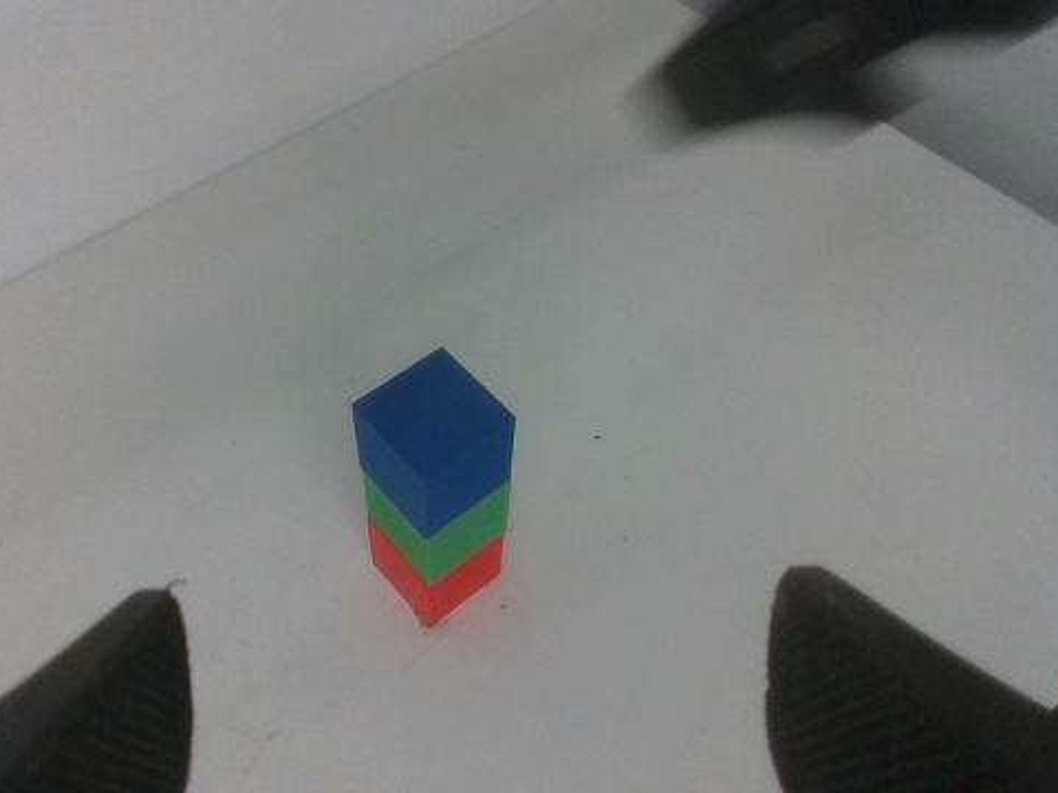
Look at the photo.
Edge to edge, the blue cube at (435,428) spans 7cm.
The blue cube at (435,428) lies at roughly 42cm from the camera.
